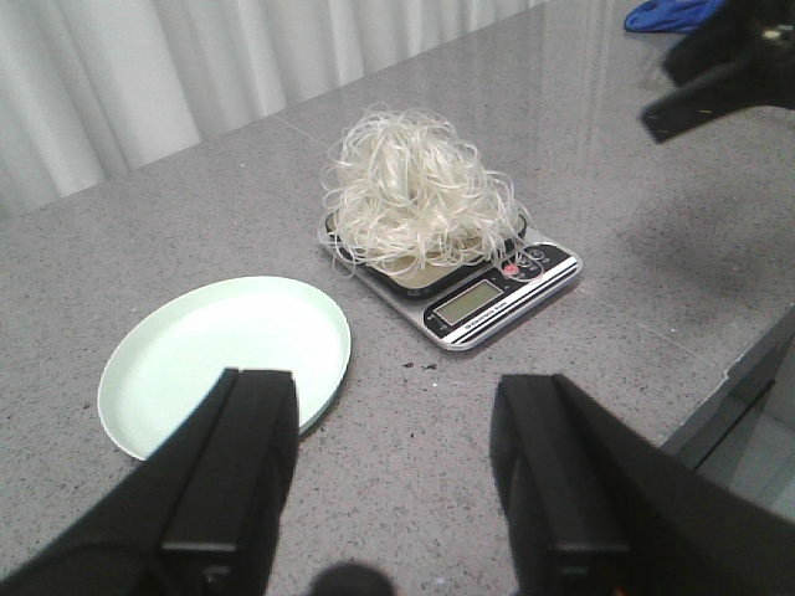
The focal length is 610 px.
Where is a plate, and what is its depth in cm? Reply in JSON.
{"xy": [224, 359], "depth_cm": 47.3}
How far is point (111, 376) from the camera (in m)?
0.452
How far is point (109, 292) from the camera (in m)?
0.562
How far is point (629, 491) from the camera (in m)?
0.079
